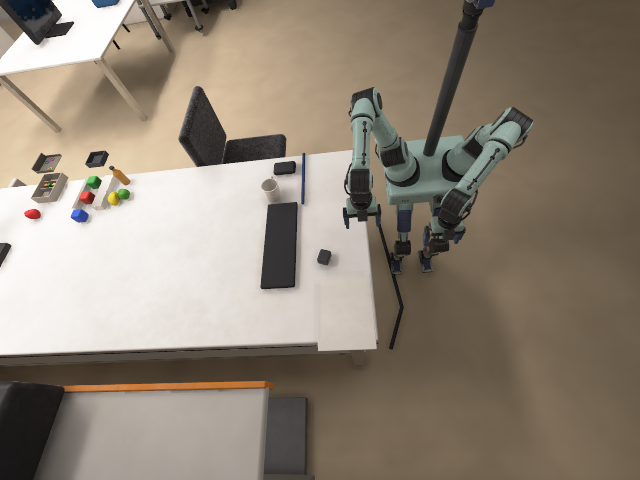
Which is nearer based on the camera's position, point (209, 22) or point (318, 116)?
point (318, 116)

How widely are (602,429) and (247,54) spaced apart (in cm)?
444.4

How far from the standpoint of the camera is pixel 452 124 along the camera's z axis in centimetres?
266.9

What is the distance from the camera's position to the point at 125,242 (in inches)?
61.26

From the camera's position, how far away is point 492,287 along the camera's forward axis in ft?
6.373

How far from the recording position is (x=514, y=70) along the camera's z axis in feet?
9.500

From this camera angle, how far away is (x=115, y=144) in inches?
125.49

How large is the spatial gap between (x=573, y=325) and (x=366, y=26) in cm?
363.9

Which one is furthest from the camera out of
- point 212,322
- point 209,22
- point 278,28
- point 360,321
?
point 209,22

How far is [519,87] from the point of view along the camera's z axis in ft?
9.109

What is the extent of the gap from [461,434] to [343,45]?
3760 mm

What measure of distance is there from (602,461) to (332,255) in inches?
64.24

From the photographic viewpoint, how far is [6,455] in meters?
0.803

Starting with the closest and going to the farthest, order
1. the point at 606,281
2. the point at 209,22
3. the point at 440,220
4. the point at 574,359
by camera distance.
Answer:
1. the point at 440,220
2. the point at 574,359
3. the point at 606,281
4. the point at 209,22

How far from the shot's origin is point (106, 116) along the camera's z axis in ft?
11.347

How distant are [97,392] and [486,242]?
2199mm

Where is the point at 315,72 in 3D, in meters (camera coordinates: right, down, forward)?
(-0.048, -1.802, 3.317)

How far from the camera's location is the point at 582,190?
7.173 feet

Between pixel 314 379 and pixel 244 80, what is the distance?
10.365ft

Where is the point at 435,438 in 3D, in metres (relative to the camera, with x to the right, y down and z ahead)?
(0.601, 1.033, 1.605)

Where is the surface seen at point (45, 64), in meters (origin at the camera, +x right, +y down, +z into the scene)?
(-2.460, -1.573, 2.762)

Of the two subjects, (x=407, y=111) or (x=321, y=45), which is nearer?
(x=407, y=111)

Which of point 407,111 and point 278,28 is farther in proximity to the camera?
point 278,28
